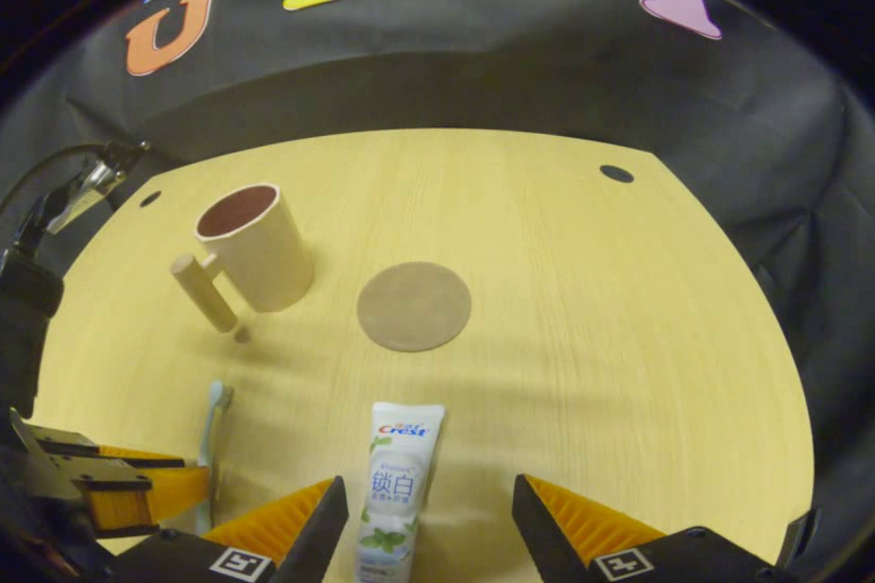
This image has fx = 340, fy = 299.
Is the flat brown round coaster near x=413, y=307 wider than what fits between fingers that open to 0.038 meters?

yes

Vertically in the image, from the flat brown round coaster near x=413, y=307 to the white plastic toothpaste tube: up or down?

down

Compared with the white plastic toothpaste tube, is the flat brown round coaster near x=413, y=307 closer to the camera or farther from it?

farther

